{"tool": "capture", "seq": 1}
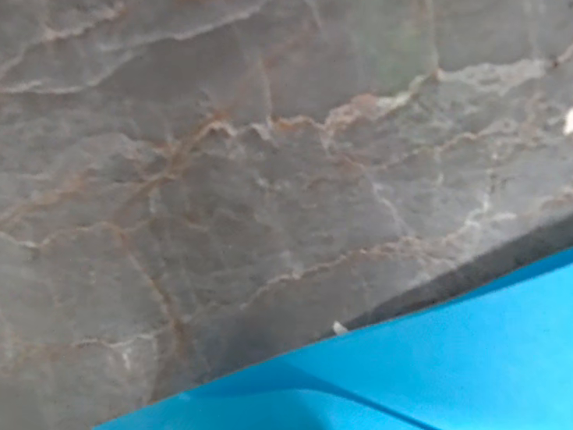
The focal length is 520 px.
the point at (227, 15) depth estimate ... 7 centimetres
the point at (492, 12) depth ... 7 centimetres
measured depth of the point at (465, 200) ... 8 centimetres
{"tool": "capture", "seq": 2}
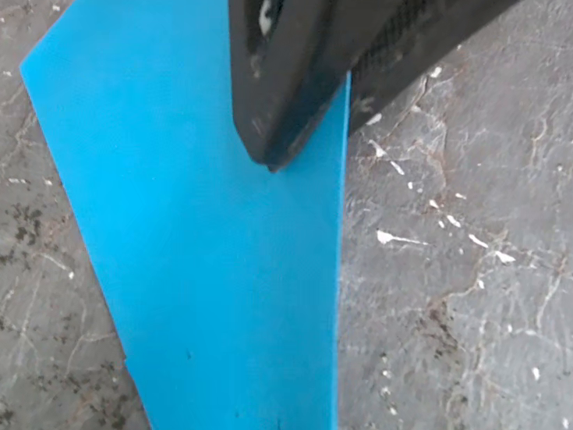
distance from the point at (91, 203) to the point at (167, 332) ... 5 centimetres
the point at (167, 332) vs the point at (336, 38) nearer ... the point at (336, 38)
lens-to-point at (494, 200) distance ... 12 centimetres
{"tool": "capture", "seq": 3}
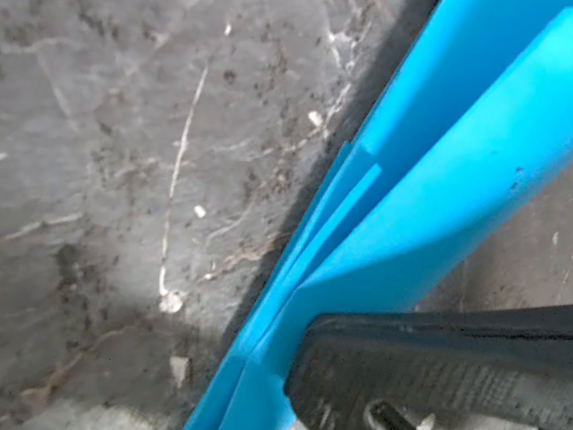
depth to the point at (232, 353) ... 10 centimetres
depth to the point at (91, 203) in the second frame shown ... 15 centimetres
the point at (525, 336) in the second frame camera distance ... 11 centimetres
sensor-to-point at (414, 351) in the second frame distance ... 11 centimetres
